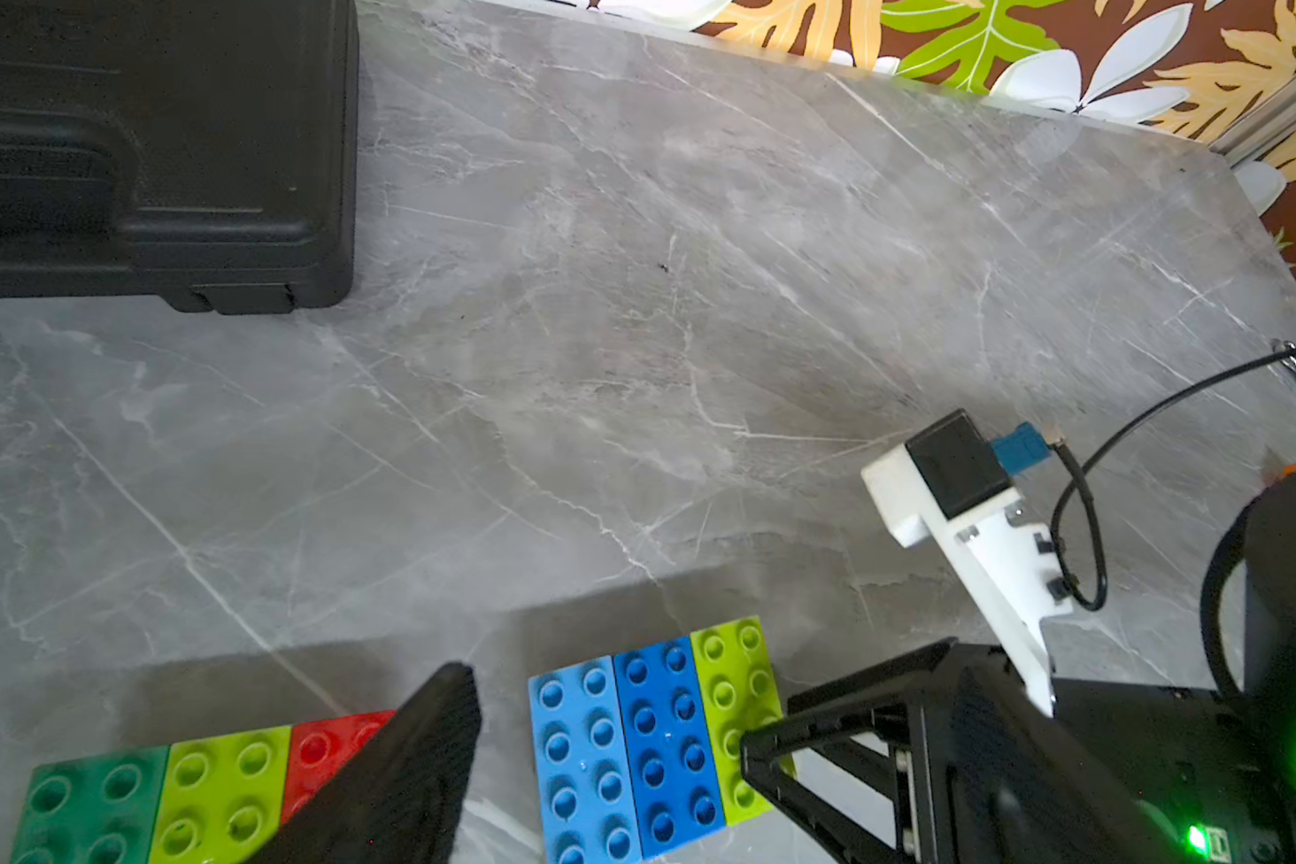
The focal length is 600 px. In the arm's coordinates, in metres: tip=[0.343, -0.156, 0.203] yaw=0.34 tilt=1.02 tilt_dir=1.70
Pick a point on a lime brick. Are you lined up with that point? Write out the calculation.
Lime brick: at (733, 664)
Spot straight below the gripper: (587, 715)
Offset right in the picture ~ 0.057 m
Offset up in the picture ~ 0.017 m
Picture right, in the arm's axes = (cos(yaw), sin(yaw)) = (cos(0.34), sin(0.34)) = (0.943, 0.333)
Picture up, in the arm's axes = (-sin(yaw), cos(yaw)) = (-0.333, 0.943)
Move = offset right * picture right + offset up * picture up = 0.057 * (0.943, 0.333) + 0.017 * (-0.333, 0.943) = (0.048, 0.035) m
New position = tip + move = (0.343, -0.156) + (0.048, 0.035) = (0.391, -0.121) m
Length of the move = sqrt(0.048**2 + 0.035**2) = 0.059 m
Lined up (within 0.02 m)? 0.059 >= 0.02, so no
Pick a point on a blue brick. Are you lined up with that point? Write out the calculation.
Blue brick: at (591, 837)
Spot straight below the gripper: (587, 715)
Offset right in the picture ~ 0.005 m
Offset up in the picture ~ -0.035 m
Picture right, in the arm's axes = (cos(yaw), sin(yaw)) = (cos(0.34), sin(0.34)) = (0.943, 0.333)
Picture up, in the arm's axes = (-sin(yaw), cos(yaw)) = (-0.333, 0.943)
Move = offset right * picture right + offset up * picture up = 0.005 * (0.943, 0.333) + (-0.035) * (-0.333, 0.943) = (0.016, -0.031) m
New position = tip + move = (0.343, -0.156) + (0.016, -0.031) = (0.359, -0.187) m
Length of the move = sqrt(0.016**2 + (-0.031)**2) = 0.035 m
Lined up (within 0.02 m)? 0.035 >= 0.02, so no
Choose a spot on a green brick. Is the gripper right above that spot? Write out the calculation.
Green brick: at (219, 807)
Spot straight below the gripper: (587, 715)
Offset right in the picture ~ -0.108 m
Offset up in the picture ~ -0.023 m
Picture right, in the arm's axes = (cos(yaw), sin(yaw)) = (cos(0.34), sin(0.34)) = (0.943, 0.333)
Picture up, in the arm's axes = (-sin(yaw), cos(yaw)) = (-0.333, 0.943)
Move = offset right * picture right + offset up * picture up = -0.108 * (0.943, 0.333) + (-0.023) * (-0.333, 0.943) = (-0.094, -0.058) m
New position = tip + move = (0.343, -0.156) + (-0.094, -0.058) = (0.249, -0.214) m
Length of the move = sqrt((-0.094)**2 + (-0.058)**2) = 0.110 m
Lined up (within 0.02 m)? 0.110 >= 0.02, so no
